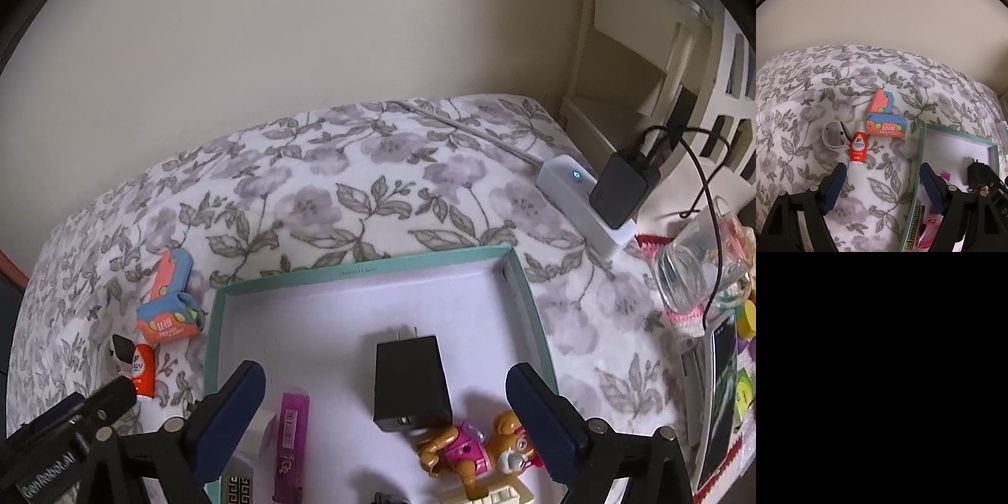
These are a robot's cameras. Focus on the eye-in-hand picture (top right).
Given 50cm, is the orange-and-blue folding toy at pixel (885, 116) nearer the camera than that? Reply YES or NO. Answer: YES
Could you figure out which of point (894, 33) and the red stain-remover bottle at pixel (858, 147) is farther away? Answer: Point (894, 33)
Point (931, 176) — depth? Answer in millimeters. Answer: Approx. 87mm
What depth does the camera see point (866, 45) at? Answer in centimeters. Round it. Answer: Approx. 38cm
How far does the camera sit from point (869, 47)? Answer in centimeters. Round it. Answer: Approx. 37cm
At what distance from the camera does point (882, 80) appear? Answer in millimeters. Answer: Approx. 286mm
